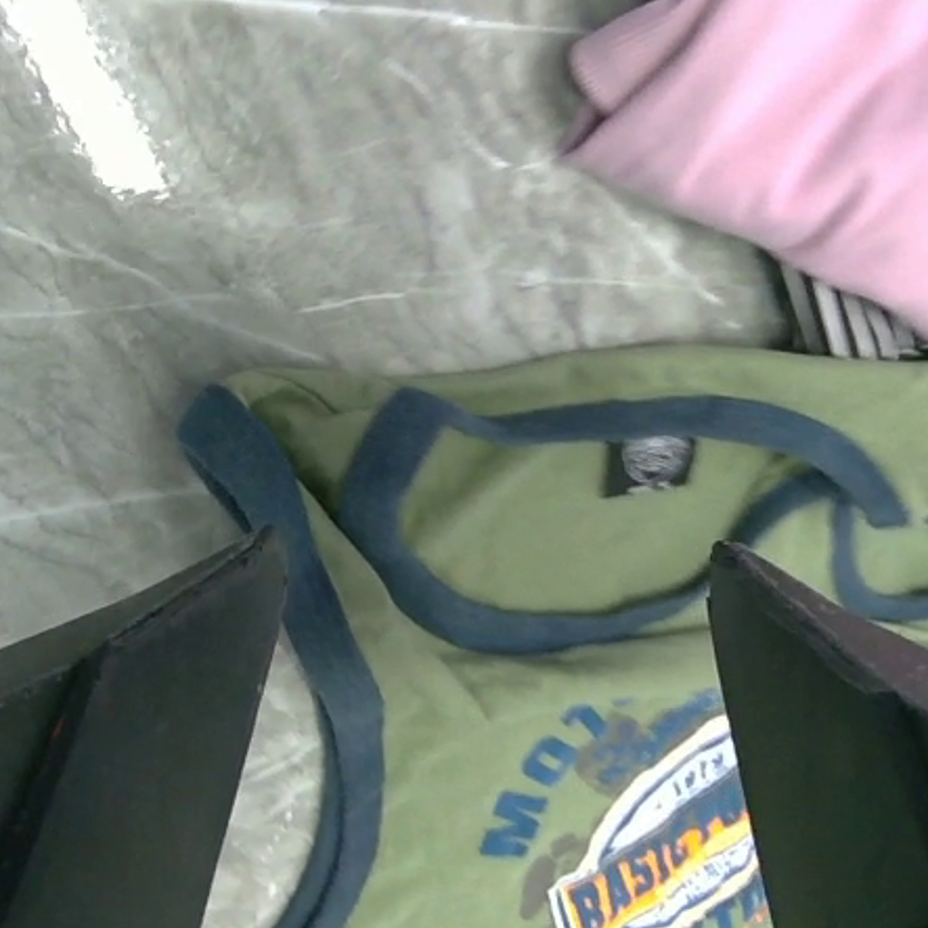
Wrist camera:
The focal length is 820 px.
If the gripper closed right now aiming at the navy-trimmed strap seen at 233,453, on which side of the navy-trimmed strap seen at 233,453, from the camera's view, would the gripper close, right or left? Right
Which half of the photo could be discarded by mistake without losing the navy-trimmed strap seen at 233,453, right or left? Right
